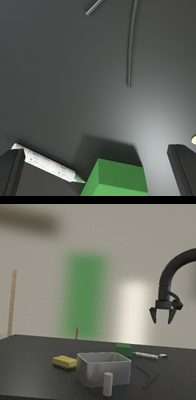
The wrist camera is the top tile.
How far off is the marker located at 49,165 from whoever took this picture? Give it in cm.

Approx. 39.4 centimetres.

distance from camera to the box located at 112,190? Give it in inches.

Approx. 14.9 inches.

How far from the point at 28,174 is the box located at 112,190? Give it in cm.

Approx. 15.2 centimetres.

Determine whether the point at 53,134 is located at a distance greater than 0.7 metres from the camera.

No.

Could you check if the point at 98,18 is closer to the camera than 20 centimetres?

No.

